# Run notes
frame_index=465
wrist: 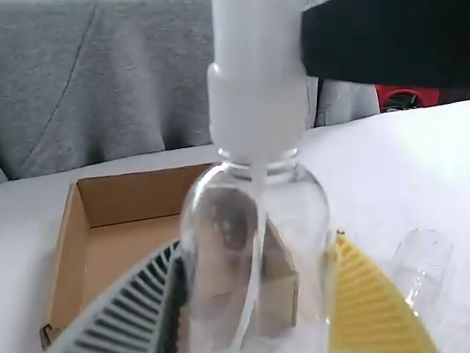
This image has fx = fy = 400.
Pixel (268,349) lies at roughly 10.7 centimetres from the camera.
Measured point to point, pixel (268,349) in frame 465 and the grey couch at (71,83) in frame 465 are 36.8 centimetres apart.
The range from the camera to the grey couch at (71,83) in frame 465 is 40.1 centimetres.
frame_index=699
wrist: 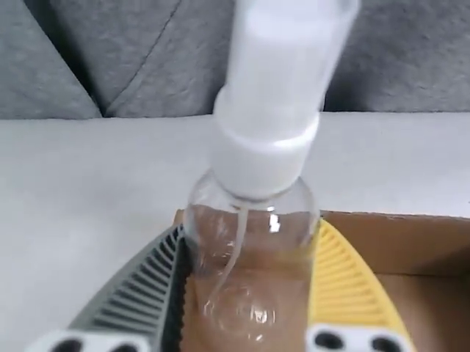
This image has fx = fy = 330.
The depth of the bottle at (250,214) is 9.5 centimetres.
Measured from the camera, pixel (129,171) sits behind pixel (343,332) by 16.4 centimetres.
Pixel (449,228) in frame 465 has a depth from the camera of 36.0 centimetres.
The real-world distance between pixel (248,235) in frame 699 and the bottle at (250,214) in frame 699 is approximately 0.7 centimetres.
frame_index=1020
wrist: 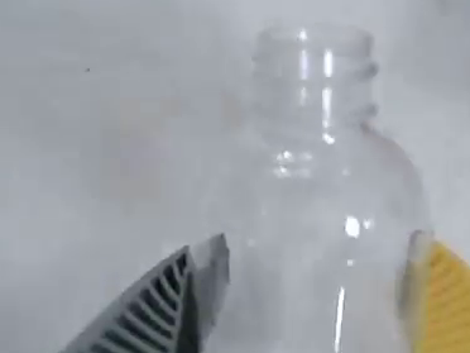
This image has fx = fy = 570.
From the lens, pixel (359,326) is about 11.9 centimetres away.
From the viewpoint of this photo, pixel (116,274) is 18.8 centimetres away.
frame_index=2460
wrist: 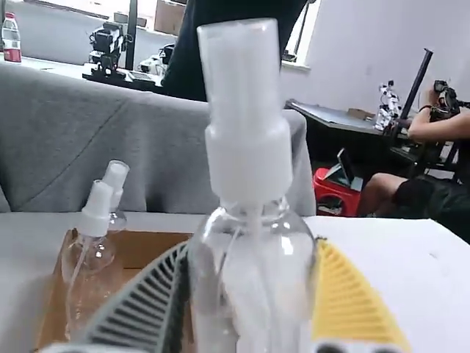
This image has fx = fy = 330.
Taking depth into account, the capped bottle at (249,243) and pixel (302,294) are 2.3 centimetres apart.
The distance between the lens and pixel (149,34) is 178.3 centimetres.
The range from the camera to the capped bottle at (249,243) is 9.8 centimetres.
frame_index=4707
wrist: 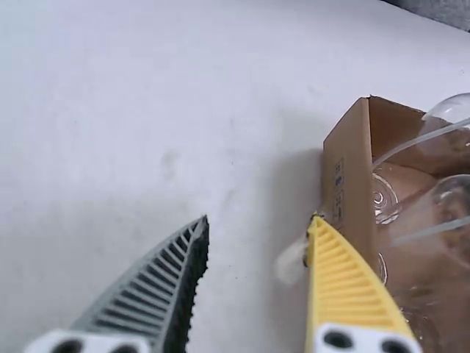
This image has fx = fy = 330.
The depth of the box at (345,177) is 19.8 centimetres.
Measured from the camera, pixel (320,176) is 23.5 centimetres away.
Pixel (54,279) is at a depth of 17.4 centimetres.
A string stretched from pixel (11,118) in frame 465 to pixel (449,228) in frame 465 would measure 44.0 centimetres.
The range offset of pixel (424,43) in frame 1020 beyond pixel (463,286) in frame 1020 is 3.3 centimetres.
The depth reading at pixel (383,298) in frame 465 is 9.4 centimetres.
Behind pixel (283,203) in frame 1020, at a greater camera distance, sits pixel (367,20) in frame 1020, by 4.6 centimetres.
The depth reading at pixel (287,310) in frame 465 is 10.3 centimetres.
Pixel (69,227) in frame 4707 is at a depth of 18.9 centimetres.
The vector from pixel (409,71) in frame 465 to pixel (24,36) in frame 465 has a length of 38.4 centimetres.
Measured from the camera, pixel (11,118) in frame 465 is 41.4 centimetres away.
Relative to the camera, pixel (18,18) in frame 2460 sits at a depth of 160.6 centimetres.
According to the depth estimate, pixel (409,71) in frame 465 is 7.0 centimetres from the camera.
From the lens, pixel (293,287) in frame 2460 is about 10.1 centimetres away.
